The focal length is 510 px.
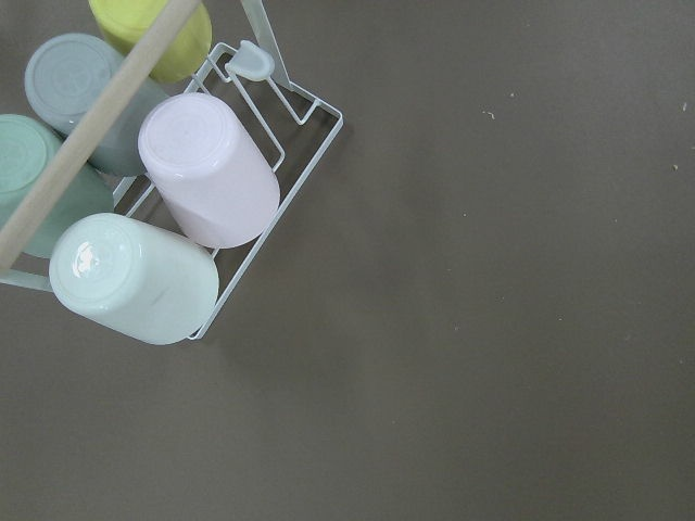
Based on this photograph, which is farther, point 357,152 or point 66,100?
point 357,152

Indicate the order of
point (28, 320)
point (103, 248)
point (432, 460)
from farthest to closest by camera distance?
point (28, 320), point (432, 460), point (103, 248)

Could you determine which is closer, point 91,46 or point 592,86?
point 91,46

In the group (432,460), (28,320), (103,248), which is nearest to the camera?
(103,248)

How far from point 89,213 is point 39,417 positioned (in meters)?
0.197

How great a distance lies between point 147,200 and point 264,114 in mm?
123

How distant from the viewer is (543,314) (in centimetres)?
40.3

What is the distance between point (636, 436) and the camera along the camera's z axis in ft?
1.274

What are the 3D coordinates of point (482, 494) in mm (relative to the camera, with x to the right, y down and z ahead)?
(103, 177, 387)

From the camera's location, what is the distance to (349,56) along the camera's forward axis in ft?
1.438

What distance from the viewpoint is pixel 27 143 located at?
0.278m

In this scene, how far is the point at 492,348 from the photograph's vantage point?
1.315 ft

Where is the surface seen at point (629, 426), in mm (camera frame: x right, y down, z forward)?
(217, 126, 389)

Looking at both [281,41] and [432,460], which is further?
[281,41]

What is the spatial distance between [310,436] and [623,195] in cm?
32.0

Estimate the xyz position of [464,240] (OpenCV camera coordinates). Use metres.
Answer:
(0.095, -0.019, 0.413)

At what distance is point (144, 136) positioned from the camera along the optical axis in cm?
27.4

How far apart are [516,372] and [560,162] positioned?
177 mm

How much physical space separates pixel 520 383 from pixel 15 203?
1.187ft

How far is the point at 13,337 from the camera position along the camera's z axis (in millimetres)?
416

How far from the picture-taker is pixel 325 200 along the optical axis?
42.2 centimetres

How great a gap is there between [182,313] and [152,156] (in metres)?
0.095

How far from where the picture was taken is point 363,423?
1.302 ft
